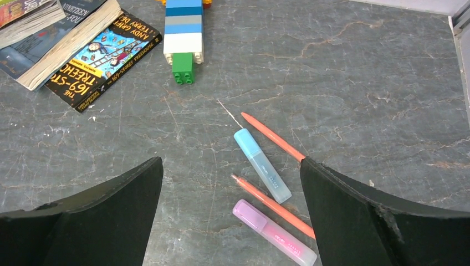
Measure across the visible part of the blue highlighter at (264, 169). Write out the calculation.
Physical size ≈ 11.7 cm
Edges: (238, 131), (285, 200)
Apparent size = √((285 - 238)² + (200 - 131)²) = 83 px
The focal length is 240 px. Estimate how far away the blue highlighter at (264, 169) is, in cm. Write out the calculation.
Distance = focal length · physical size / apparent size = 240 · 11.7 / 83 = 33.8 cm
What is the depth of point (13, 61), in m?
0.39
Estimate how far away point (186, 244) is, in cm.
31.0
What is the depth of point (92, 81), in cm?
39.0
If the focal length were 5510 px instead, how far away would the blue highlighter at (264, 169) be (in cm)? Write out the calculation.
Distance = focal length · physical size / apparent size = 5510 · 11.7 / 83 = 776.7 cm
